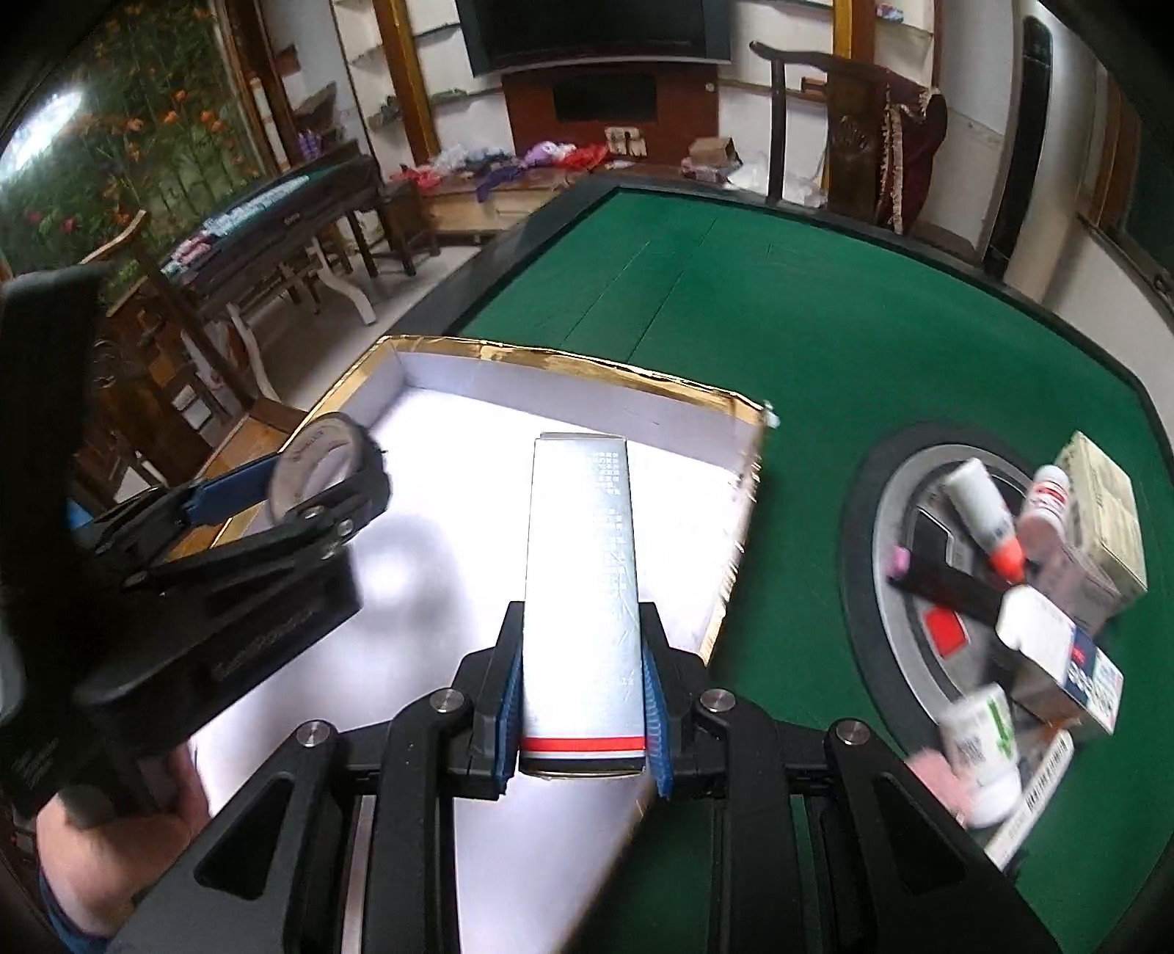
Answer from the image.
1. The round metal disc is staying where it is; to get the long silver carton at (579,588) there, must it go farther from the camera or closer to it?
farther
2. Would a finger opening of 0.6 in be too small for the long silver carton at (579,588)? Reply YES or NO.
YES
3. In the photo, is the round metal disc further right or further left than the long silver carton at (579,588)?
right
